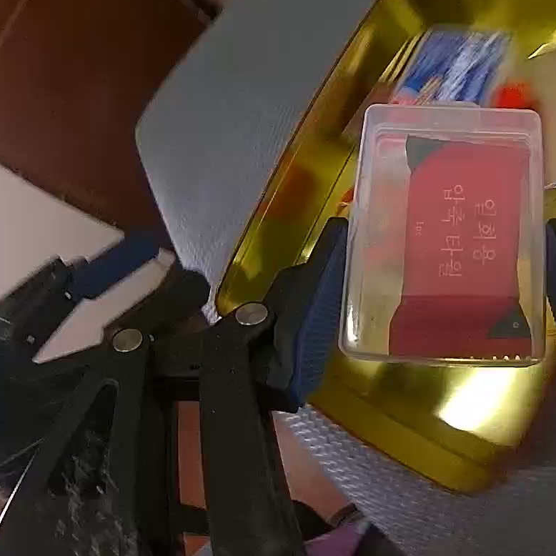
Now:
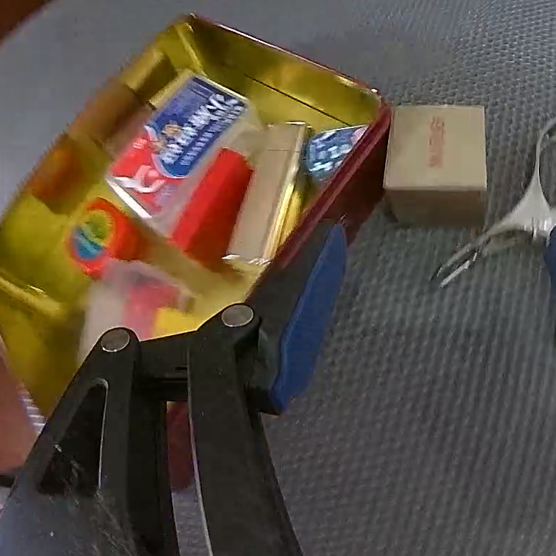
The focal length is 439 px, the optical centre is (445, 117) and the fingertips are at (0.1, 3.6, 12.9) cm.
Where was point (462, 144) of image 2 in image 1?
out of view
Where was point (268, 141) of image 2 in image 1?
[537, 71]
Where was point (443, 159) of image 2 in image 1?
out of view
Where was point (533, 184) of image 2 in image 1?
out of view
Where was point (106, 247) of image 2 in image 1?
[387, 229]
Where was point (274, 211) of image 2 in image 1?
out of view
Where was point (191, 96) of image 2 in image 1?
[442, 46]
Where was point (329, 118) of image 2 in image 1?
out of view
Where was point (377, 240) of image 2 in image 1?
out of view
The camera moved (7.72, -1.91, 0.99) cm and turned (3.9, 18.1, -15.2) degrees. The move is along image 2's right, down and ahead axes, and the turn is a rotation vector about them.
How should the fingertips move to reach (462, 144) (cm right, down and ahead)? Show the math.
In image 1: out of view, so can't triangulate
Estimated depth ≈ 19.5 cm
Right of the camera = (x − centre x) × depth ÷ focal length = (462 − 445) × 19.5 ÷ 439 = 0.8 cm
Down from the camera = (y − centre y) × depth ÷ focal length = (144 − 117) × 19.5 ÷ 439 = 1.2 cm
From the fingertips = (right, down, depth) − fingertips = (0.8, 1.2, 19.5) − (0.1, 3.6, 12.9) = (0.7, -2.4, 6.6) cm
Would closing now pinch that exact spot? no
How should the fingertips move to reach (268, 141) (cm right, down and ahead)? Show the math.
In image 1: (537, 71)
Lens distortion: too large to triangulate
Estimated depth ≈ 21.9 cm
Right of the camera ≈ -9.4 cm
Down from the camera ≈ 1.3 cm
From the fingertips = (right, down, depth) − fingertips = (-9.4, 1.3, 21.9) − (0.1, 3.6, 12.9) = (-9.5, -2.3, 9.0) cm
Would closing now pinch that exact spot? no
